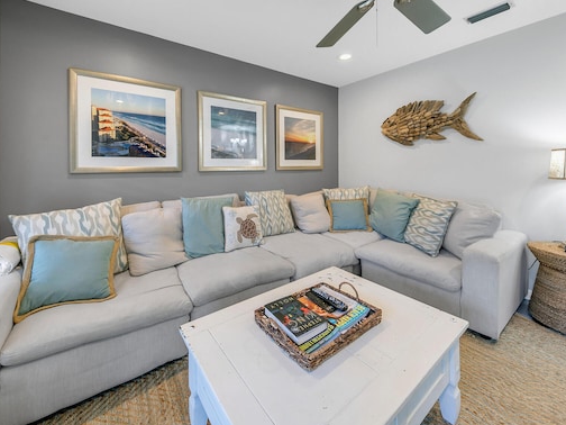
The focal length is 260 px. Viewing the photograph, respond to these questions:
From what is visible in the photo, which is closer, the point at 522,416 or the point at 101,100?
the point at 522,416

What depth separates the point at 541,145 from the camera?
228 centimetres

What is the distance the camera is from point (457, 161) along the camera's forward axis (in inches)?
109

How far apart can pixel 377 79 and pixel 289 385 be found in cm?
351

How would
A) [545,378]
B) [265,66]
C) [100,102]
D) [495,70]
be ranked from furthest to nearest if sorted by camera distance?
[265,66] → [495,70] → [100,102] → [545,378]

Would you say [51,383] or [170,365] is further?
[170,365]

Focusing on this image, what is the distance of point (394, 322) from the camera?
130 cm

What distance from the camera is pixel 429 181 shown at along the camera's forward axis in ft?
9.83

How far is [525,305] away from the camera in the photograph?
7.68ft

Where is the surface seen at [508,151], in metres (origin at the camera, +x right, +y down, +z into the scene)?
(2.03, -0.56, 2.45)

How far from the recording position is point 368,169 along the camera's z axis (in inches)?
140

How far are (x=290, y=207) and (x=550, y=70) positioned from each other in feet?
8.27

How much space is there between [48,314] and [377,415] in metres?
1.57

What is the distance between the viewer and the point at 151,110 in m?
2.29

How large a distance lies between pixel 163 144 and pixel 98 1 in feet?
3.58

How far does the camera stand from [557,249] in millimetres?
2073

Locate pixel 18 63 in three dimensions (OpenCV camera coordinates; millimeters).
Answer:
(-1898, -1069, 1752)

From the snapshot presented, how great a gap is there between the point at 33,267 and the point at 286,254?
166 cm

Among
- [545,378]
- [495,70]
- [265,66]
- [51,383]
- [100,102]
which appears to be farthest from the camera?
[265,66]

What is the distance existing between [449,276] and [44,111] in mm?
3255

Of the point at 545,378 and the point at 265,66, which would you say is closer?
the point at 545,378

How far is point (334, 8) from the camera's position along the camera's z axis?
1.94 m

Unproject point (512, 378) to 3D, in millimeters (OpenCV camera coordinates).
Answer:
(1306, 941, 1591)
